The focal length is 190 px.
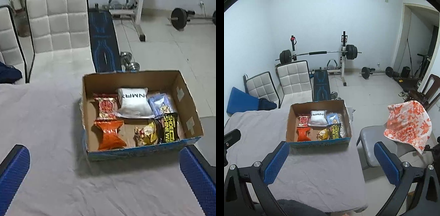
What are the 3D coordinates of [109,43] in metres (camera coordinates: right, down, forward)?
(0.012, -0.615, 1.753)

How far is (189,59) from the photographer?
1929 millimetres

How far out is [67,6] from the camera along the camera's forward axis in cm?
105.4

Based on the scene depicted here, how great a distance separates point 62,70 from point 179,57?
1350 mm

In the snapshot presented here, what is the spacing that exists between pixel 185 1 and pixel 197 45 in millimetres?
726

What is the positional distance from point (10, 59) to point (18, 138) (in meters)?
0.794

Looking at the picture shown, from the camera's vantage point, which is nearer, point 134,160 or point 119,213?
point 119,213

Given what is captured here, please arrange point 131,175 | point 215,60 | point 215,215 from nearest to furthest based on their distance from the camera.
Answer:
1. point 215,215
2. point 131,175
3. point 215,60

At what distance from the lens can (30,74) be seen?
1148mm

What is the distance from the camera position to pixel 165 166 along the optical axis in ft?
1.841

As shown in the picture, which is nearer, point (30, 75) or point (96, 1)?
point (30, 75)

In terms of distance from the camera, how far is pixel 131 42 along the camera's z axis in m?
2.026

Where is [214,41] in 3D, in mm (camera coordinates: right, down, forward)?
(1441, -862, 2193)

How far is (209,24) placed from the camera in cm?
244.6

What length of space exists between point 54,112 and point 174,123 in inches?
15.83

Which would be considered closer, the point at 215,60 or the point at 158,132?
the point at 158,132

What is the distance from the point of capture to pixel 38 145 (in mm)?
578

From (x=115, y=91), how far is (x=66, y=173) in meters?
0.329

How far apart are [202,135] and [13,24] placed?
1.155 meters

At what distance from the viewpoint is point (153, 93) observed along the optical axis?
0.701m

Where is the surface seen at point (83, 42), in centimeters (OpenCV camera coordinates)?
(-17.0, -45.1, 126.4)

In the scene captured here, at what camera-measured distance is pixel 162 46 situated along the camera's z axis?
2.027 m

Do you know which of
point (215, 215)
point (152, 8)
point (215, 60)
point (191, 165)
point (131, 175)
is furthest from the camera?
point (152, 8)
